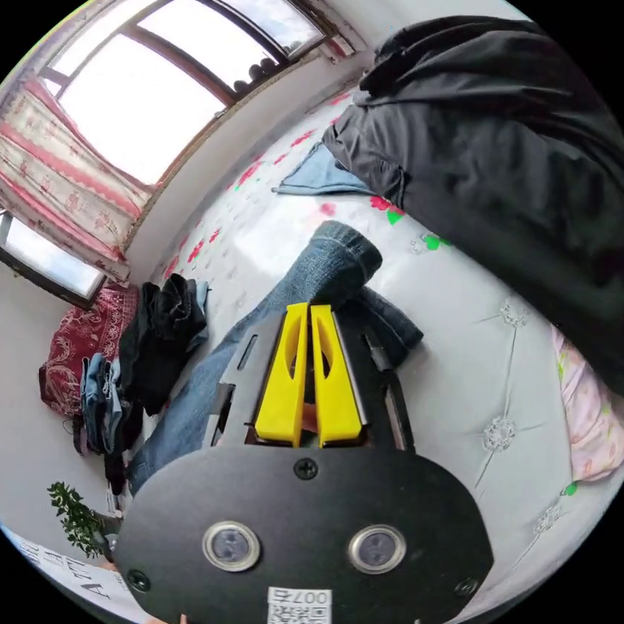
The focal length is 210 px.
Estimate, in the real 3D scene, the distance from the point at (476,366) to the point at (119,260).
~1881 mm
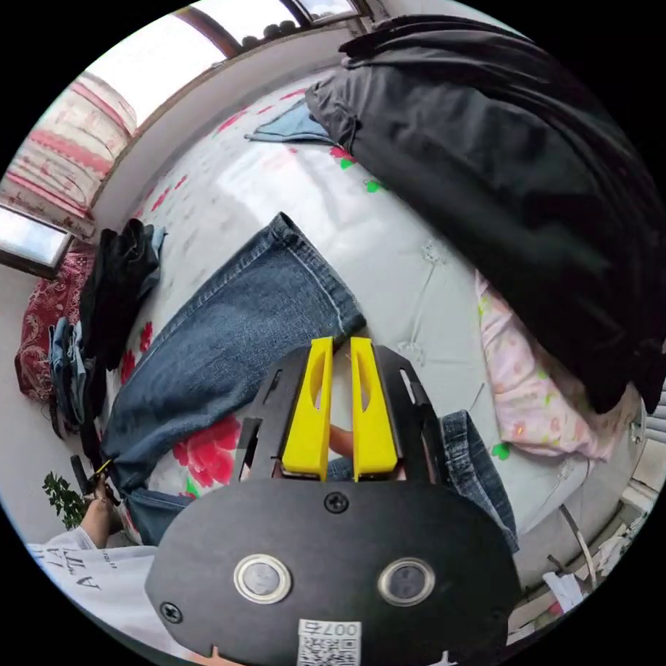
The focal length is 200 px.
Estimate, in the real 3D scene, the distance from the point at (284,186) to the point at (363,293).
~254 mm
